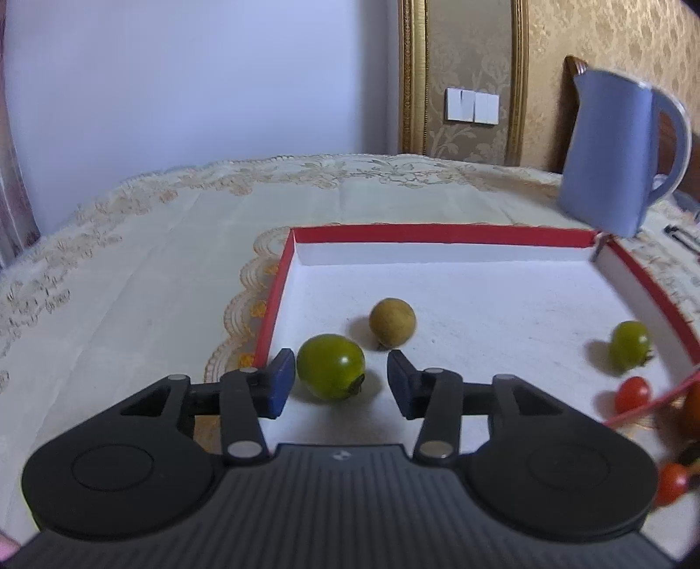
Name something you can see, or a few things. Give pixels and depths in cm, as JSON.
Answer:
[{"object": "green tomato", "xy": [331, 367], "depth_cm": 14.7}, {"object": "tan round fruit", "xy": [393, 323], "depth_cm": 17.9}, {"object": "red tray", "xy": [438, 233], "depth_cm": 25.7}]

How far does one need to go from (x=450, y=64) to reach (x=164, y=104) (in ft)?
2.482

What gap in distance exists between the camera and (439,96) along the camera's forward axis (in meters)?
0.723

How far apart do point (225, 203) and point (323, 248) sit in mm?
204

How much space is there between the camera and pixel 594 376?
160 mm

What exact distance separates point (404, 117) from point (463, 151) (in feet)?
0.677

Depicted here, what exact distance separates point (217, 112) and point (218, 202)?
1.619 ft

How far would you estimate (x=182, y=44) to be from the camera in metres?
0.609

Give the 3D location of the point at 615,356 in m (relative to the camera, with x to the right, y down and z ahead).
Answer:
(0.188, 0.055, 0.159)

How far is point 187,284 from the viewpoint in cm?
25.4

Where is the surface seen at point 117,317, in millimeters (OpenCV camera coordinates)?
(-182, 33, 218)

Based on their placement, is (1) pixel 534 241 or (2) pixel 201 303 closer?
(2) pixel 201 303

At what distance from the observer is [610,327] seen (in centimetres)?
19.2

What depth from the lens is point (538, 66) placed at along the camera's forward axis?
0.723 m

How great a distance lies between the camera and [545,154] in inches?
34.64

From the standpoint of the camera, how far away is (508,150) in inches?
32.62

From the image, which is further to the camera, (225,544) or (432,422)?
(432,422)
